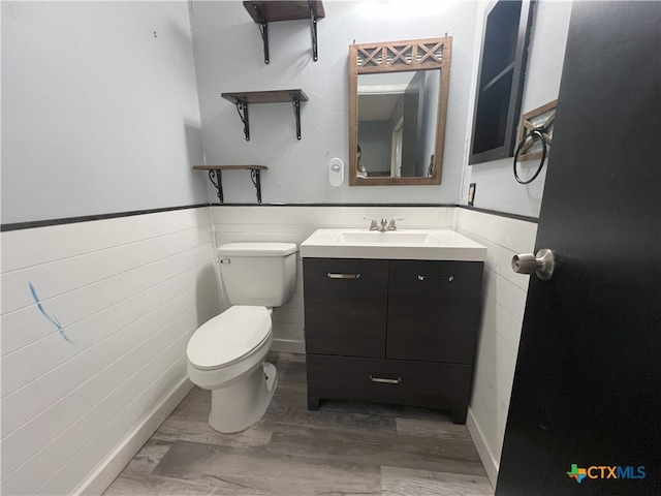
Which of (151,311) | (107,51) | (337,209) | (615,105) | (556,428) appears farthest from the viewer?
(337,209)

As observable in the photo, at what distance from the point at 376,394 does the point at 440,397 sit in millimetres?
295

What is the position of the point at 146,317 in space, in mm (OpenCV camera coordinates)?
(-839, 317, 1210)

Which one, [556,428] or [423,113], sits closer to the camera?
[556,428]

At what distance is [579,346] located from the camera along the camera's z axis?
46 centimetres

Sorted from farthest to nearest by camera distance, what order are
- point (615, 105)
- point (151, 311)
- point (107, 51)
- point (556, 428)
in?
1. point (151, 311)
2. point (107, 51)
3. point (556, 428)
4. point (615, 105)

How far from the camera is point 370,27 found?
54.0 inches

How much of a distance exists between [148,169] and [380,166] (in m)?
1.16

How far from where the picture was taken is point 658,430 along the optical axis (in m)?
0.34

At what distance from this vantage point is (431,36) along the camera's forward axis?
1351 millimetres

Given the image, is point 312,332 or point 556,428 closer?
point 556,428

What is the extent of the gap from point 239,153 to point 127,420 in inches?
55.9

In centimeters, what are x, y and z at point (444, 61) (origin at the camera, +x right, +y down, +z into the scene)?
(58, -95, 135)

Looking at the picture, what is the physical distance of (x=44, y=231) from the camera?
0.81 m

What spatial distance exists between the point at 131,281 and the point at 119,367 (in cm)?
35

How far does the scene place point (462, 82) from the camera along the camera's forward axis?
1.38 metres

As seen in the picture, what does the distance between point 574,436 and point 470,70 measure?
5.11ft

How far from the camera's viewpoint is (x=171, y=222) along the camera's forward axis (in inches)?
53.6

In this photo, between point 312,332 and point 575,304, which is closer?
point 575,304

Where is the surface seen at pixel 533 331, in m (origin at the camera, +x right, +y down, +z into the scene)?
(0.46, 0.19, 0.60)

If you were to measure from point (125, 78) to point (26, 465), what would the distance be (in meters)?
1.37

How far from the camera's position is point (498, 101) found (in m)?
1.14

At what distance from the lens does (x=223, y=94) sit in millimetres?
1392
